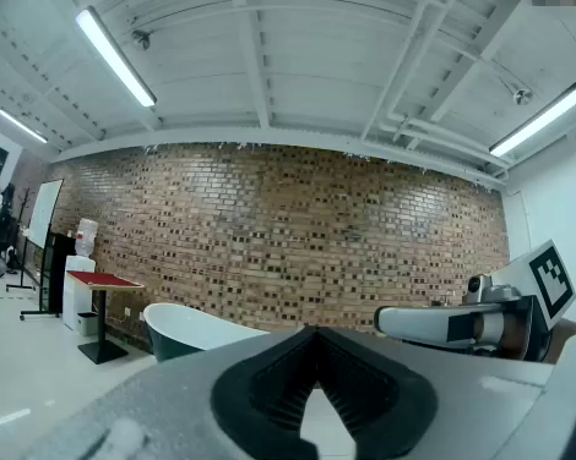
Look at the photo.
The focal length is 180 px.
<question>At which pixel can you see the bathtub, and how far away, in meters?</question>
<answer>x=181, y=328, 1.41 m</answer>
<question>How far is point x=454, y=162 from me, looking through this camera? [meters]</question>
<answer>1.80 m</answer>
